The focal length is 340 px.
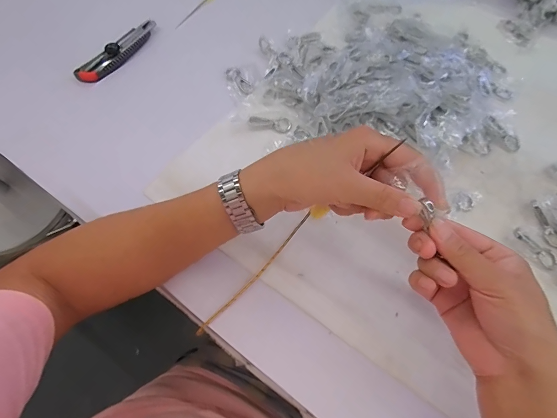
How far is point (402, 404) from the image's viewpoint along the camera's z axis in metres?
0.34

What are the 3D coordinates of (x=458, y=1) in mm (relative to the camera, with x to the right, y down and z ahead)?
(305, -350, 567)

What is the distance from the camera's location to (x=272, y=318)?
369 millimetres

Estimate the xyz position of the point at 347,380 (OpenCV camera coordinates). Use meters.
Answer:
(0.075, 0.186, 0.365)

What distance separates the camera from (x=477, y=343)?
0.26m

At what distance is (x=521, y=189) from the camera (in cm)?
41.7

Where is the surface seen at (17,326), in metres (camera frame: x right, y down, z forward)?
(-0.205, 0.092, 0.263)

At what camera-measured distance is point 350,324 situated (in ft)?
1.11

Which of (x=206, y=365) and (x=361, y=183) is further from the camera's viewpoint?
(x=206, y=365)

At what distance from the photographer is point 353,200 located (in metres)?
0.29

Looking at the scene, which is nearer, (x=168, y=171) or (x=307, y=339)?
(x=307, y=339)

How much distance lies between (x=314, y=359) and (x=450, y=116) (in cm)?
32.4

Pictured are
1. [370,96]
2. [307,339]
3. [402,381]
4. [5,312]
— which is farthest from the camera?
[370,96]

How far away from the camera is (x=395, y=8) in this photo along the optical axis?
1.858 feet

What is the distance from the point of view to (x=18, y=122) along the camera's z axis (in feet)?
2.06

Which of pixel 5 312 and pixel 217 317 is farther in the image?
pixel 217 317

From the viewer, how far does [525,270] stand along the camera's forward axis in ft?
0.88

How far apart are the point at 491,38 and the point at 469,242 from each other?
1.403 feet

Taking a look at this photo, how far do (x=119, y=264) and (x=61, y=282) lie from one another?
0.05 meters

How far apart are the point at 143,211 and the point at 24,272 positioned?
0.12 meters

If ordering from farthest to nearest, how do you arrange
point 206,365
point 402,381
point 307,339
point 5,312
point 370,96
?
1. point 206,365
2. point 370,96
3. point 307,339
4. point 402,381
5. point 5,312

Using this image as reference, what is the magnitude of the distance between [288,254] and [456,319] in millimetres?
169

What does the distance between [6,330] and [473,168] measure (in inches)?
20.03
